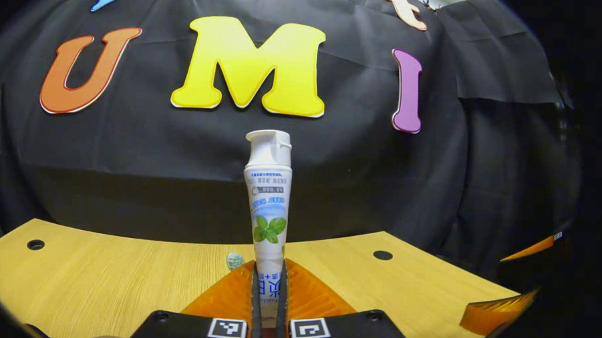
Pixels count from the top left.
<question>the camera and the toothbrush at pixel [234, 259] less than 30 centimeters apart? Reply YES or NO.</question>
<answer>YES.</answer>
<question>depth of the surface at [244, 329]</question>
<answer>Around 5.6 centimeters.</answer>
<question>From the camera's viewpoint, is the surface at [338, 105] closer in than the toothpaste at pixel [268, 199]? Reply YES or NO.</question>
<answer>NO.</answer>
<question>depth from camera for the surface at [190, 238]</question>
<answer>Around 42.5 centimeters.</answer>
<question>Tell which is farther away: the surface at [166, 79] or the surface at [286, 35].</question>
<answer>The surface at [286, 35].</answer>
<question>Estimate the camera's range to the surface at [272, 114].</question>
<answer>Around 44.2 centimeters.</answer>
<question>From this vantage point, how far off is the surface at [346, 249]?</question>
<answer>Around 50.5 centimeters.</answer>
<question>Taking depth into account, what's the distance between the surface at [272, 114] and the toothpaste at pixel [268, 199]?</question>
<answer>Around 36.1 centimeters.</answer>
